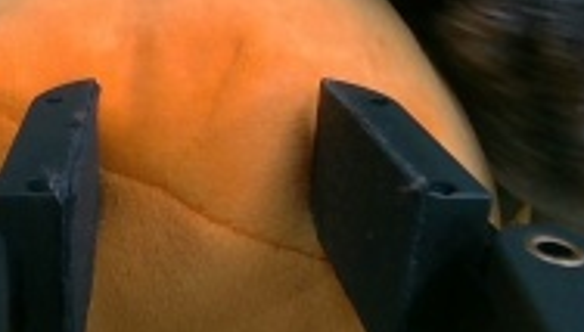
Estimate the distance that separates point x=318, y=299 and point x=181, y=38. Measure in inches. Roughly is fine. Just the number.
2
depth of point x=392, y=48
Measure in inches. Roughly is fine. Just the number.
5
the depth at point x=240, y=76? Measure in inches. Roughly is fine. Just the number.
4
What's the z-distance of point x=262, y=305 from the camera? Measure in inches. Roughly is fine. Just the number.
4
What's the straight distance from point x=296, y=141 over to point x=262, y=305? Measure in inches. Roughly is fine. Just the number.
1
